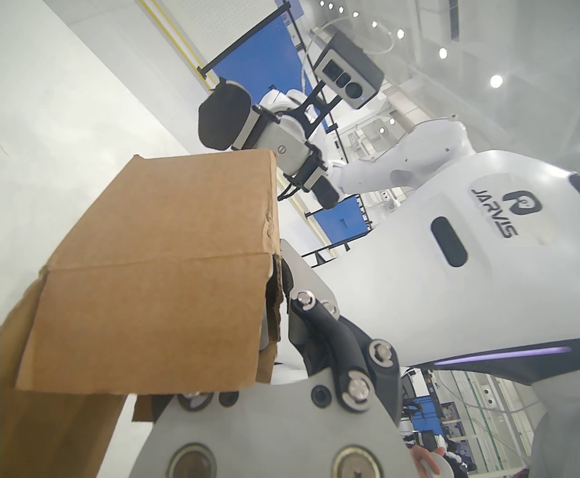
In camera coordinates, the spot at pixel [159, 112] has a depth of 1627 millimetres.
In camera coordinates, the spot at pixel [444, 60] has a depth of 4026 millimetres.
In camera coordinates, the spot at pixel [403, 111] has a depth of 4938 millimetres.
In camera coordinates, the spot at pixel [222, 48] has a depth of 2300 millimetres.
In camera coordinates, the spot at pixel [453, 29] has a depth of 3460 millimetres.
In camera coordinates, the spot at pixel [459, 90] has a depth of 4142 millimetres.
